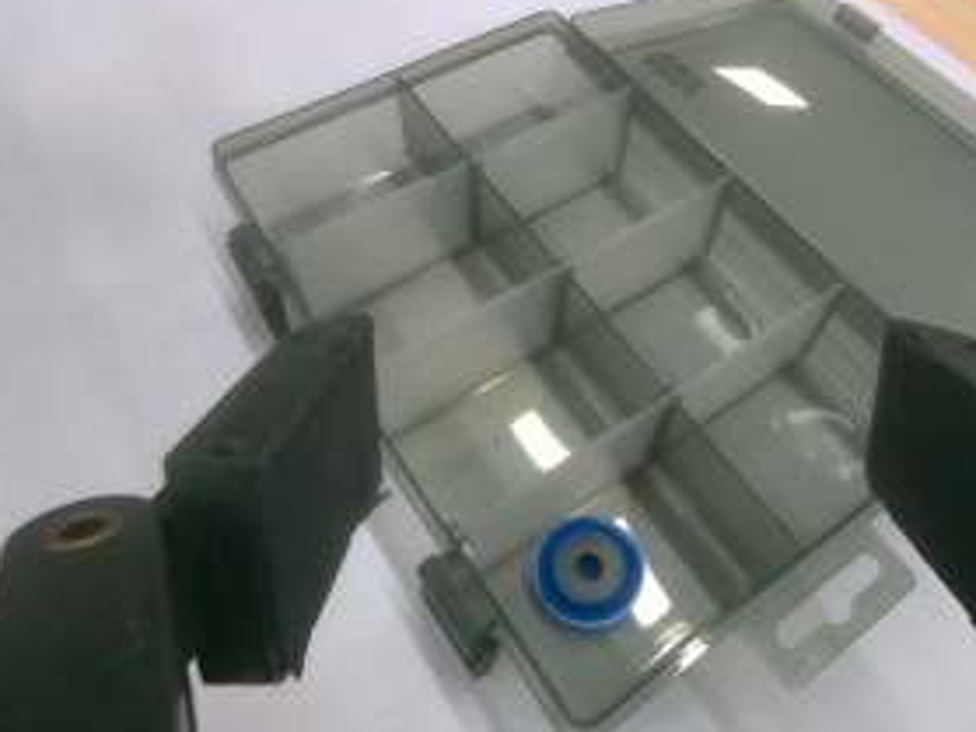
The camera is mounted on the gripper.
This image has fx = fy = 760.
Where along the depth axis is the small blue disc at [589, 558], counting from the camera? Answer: 8.0 in
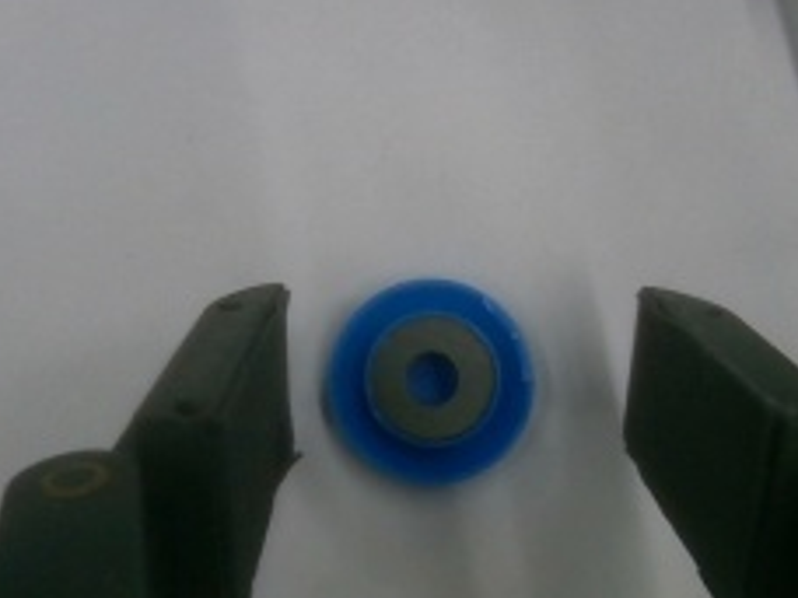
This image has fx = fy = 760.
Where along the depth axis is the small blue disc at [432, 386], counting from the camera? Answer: 4.3 in
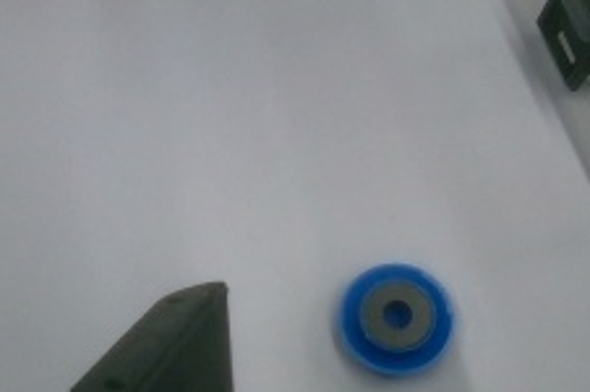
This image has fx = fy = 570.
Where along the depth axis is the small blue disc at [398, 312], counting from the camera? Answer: 5.7 in
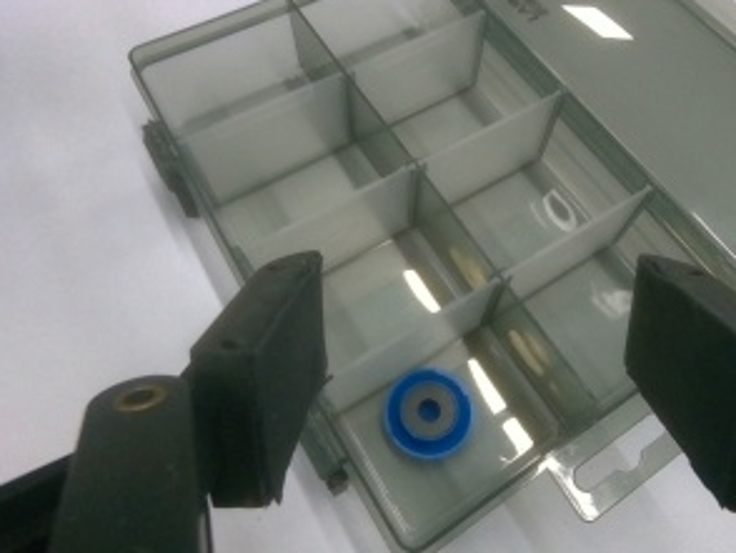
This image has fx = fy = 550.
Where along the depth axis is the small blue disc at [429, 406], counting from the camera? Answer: 7.1 in
